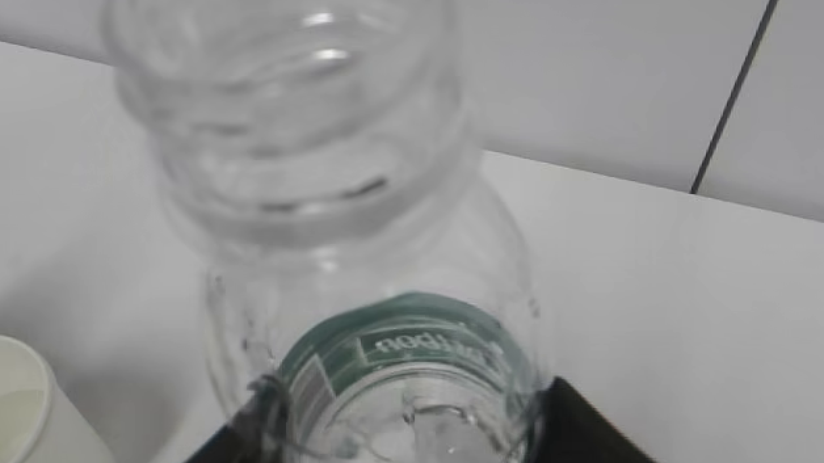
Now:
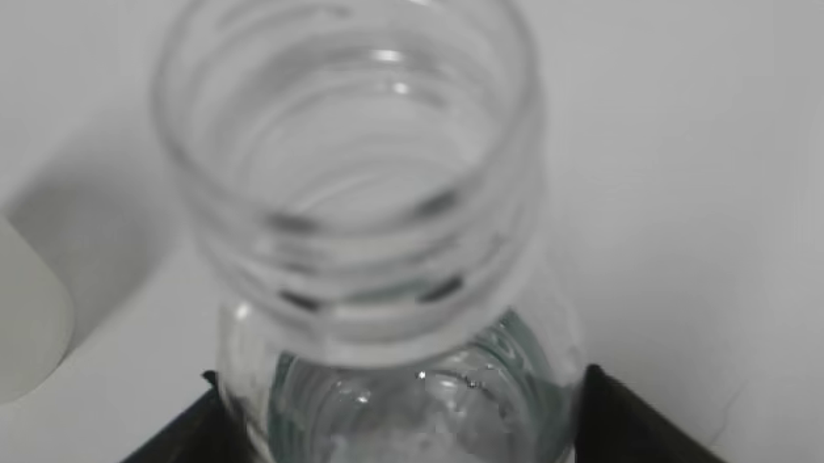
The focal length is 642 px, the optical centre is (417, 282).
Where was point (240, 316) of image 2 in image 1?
out of view
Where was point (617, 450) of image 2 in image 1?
on the gripper
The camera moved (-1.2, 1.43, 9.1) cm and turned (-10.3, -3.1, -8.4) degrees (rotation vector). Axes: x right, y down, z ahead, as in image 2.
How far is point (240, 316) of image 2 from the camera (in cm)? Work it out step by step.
In image 1: out of view, so can't triangulate
Depth by eye ≈ 23.9 cm
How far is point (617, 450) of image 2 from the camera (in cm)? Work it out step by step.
In image 1: it moves with the camera, so can't triangulate
Depth by eye ≈ 10.0 cm
